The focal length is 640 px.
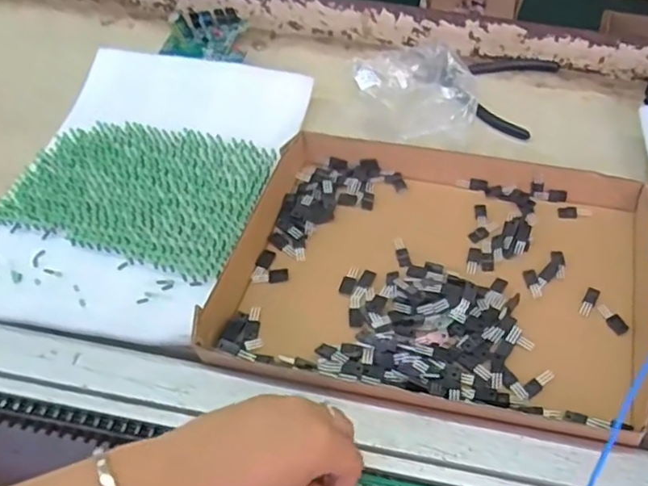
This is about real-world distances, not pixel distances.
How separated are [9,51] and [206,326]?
1.377ft

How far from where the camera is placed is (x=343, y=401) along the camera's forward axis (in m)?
0.424

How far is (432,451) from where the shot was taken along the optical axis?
0.390 metres

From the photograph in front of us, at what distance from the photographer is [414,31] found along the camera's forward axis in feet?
2.278

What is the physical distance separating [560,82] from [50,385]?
53.6 centimetres

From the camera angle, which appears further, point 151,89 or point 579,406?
point 151,89

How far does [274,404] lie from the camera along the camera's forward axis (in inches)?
13.72

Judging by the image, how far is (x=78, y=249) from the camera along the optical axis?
21.72 inches

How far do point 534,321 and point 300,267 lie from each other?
0.628ft

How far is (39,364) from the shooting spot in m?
0.475

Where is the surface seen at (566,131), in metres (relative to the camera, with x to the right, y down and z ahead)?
(0.236, -0.110, 0.596)

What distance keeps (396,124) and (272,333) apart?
0.247 m

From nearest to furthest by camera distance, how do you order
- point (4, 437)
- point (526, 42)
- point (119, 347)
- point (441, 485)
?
1. point (441, 485)
2. point (119, 347)
3. point (4, 437)
4. point (526, 42)

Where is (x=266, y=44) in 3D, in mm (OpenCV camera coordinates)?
(-58, -218, 740)

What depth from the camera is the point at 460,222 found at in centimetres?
53.1

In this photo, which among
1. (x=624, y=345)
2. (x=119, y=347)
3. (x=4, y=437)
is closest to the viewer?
(x=624, y=345)

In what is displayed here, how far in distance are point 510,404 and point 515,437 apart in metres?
0.030

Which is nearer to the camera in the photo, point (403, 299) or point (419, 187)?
point (403, 299)

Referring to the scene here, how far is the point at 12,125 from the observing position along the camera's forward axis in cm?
68.9

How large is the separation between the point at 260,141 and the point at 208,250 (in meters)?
0.155

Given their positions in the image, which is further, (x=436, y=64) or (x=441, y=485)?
(x=436, y=64)

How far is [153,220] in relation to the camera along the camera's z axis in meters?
0.561

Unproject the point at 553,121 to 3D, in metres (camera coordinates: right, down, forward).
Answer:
(0.226, -0.121, 0.604)
